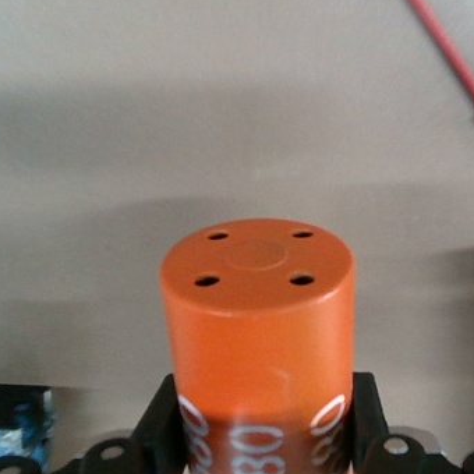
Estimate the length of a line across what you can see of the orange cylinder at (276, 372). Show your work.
Physical size ≈ 4.0 cm
Edges: (174, 372), (350, 372)
Apparent size = 350 − 174 = 176 px
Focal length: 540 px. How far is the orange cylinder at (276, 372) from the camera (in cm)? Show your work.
Distance from the camera = focal length × physical size / apparent size = 540 × 4.0 / 176 = 12.3 cm
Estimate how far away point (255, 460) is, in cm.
11.7
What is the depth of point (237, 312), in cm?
10.5
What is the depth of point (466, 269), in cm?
22.0
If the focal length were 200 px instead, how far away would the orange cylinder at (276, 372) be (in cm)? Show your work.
Distance from the camera = focal length × physical size / apparent size = 200 × 4.0 / 176 = 4.5 cm
